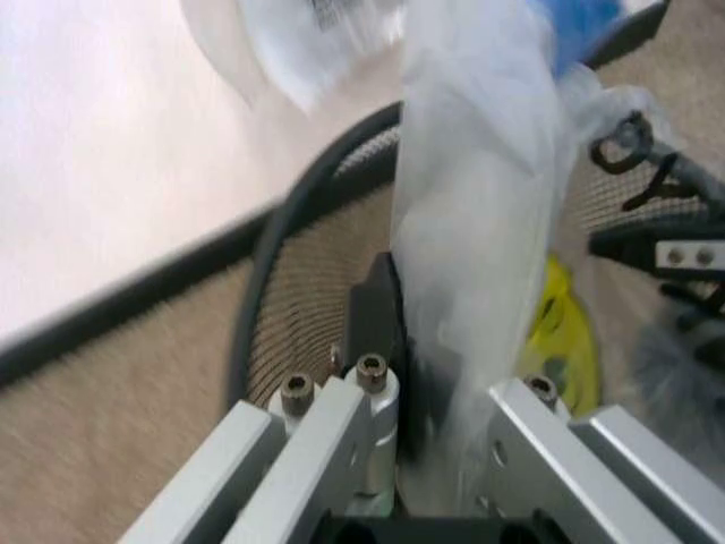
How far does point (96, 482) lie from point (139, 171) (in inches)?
9.68

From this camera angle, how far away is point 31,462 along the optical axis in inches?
15.42

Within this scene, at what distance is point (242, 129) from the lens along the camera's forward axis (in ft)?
1.24

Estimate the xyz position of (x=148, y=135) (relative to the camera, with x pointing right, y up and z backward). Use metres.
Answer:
(-0.197, 0.097, -0.339)

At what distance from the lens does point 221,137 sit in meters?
0.37

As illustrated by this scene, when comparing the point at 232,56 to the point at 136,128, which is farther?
the point at 136,128

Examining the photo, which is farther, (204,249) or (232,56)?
(204,249)

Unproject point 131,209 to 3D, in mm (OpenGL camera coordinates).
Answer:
(-234, 51, -372)

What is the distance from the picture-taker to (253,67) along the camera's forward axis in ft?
0.86

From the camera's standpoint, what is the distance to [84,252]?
375 millimetres

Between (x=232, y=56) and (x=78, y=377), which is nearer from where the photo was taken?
(x=232, y=56)

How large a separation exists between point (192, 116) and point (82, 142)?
9.1 cm

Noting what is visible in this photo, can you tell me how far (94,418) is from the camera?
1.335ft

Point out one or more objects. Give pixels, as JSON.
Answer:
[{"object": "trash bin", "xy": [297, 226]}]

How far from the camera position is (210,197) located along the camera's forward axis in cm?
40.7

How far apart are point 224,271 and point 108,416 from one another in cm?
17.4

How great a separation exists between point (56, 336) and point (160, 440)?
0.15 meters

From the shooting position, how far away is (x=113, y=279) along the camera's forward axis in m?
0.41
